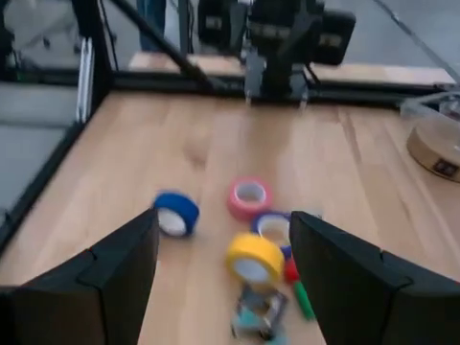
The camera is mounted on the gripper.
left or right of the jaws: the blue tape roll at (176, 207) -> left
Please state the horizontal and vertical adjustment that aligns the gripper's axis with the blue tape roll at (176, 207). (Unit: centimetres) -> 3.5 left; 11.0 down
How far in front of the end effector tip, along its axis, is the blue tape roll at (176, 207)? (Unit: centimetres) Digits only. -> 22.8
